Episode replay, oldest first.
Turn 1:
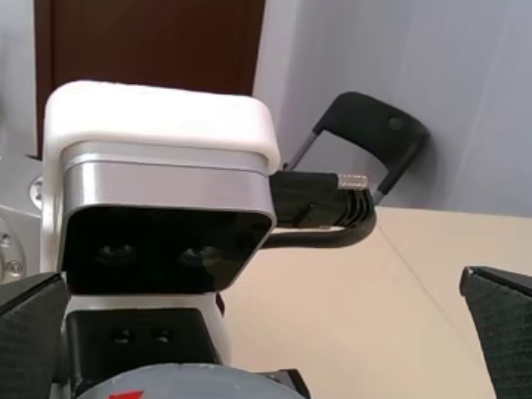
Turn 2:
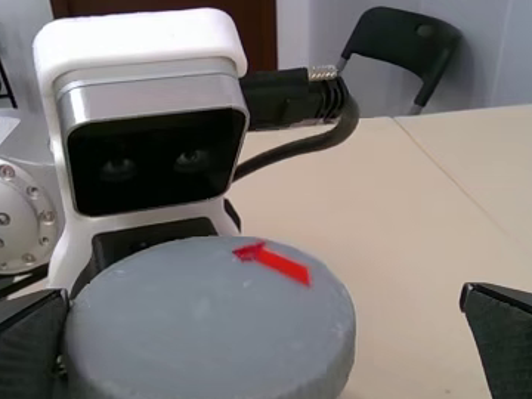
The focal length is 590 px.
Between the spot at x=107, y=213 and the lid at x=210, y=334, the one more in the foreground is the lid at x=210, y=334.
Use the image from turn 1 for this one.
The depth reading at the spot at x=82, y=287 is 5.6 in.
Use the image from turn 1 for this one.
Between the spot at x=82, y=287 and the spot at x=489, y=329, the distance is 3.7 in.
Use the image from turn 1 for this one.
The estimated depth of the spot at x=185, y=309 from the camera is 6.1 in.
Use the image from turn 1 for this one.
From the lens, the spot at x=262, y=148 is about 5.0 in away.
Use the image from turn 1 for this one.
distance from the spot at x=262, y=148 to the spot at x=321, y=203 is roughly 1.7 in
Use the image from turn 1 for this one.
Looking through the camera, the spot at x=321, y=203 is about 6.4 in away.
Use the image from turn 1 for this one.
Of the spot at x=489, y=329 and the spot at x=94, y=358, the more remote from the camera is the spot at x=94, y=358.
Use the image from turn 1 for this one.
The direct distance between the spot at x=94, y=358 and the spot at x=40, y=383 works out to 2.0 in.
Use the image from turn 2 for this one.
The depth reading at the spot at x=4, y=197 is 8.6 in.
